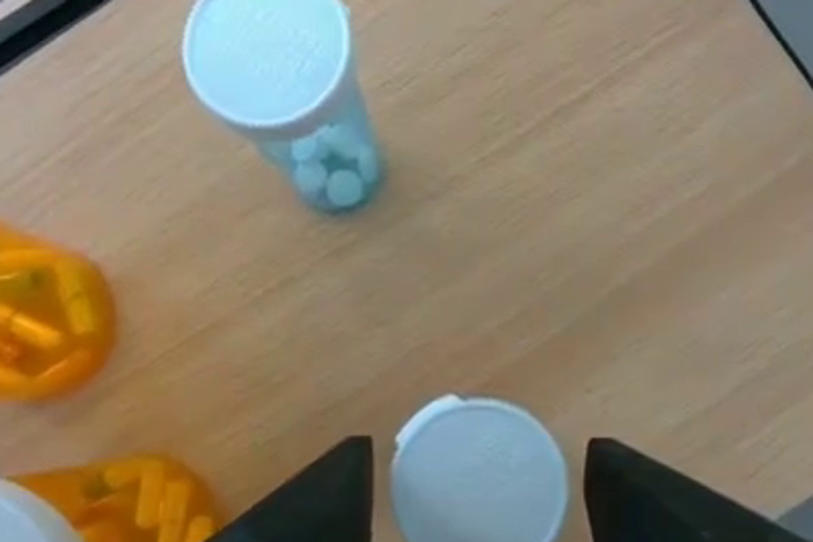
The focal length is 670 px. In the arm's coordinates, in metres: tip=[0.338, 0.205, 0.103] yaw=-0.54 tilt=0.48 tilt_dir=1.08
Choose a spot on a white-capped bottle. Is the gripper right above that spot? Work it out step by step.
White-capped bottle: pixel (478, 489)
Going straight down, the gripper lands at: (483, 465)
Gap right in the picture ~ -0.002 m
Gap up in the picture ~ -0.002 m
Picture right, in the arm's axes = (cos(yaw), sin(yaw)) = (cos(-0.54), sin(-0.54)) = (0.858, -0.514)
Picture up, in the arm's axes = (-sin(yaw), cos(yaw)) = (0.514, 0.858)
Move = gap right * picture right + gap up * picture up = -0.002 * (0.858, -0.514) + (-0.002) * (0.514, 0.858) = (-0.003, -0.001) m
Target = tip + move = (0.338, 0.205) + (-0.003, -0.001) = (0.335, 0.204) m
Distance to move = sqrt((-0.003)**2 + (-0.001)**2) = 0.003 m
Lined up (within 0.02 m)? 0.003 < 0.02, so yes
